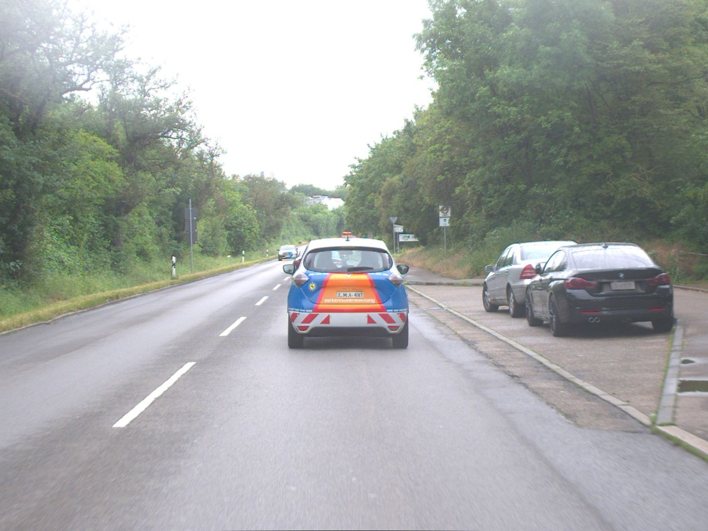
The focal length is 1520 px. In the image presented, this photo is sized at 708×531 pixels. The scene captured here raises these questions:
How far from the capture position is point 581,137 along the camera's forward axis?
57033mm

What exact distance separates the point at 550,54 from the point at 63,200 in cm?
1703

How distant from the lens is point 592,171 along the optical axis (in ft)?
176

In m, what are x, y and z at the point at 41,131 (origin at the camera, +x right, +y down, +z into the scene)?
(-9.07, -3.88, 43.94)

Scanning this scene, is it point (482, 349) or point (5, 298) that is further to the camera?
point (5, 298)

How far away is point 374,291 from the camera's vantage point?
66.5 ft

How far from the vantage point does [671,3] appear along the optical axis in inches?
2077

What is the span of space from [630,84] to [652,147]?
8.35 feet

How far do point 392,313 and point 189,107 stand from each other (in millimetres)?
46552

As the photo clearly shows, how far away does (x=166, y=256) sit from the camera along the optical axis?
255 ft

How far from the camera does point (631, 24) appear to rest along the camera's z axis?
52.6 m

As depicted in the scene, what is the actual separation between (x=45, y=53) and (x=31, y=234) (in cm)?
928

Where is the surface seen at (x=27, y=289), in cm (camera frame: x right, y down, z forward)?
(-931, 68, 4311)

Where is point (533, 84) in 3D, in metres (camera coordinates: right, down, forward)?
(6.13, -6.13, 51.77)

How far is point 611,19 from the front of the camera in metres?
51.2

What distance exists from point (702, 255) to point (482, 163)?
16133mm

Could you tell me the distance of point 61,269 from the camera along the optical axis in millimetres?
45560

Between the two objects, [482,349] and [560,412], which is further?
[482,349]

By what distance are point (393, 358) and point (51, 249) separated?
87.4 ft

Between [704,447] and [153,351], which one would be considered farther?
[153,351]

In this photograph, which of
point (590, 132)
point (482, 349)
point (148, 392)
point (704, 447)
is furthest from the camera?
point (590, 132)

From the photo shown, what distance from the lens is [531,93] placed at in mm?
52219

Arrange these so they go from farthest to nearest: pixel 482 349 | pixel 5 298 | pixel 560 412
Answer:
1. pixel 5 298
2. pixel 482 349
3. pixel 560 412
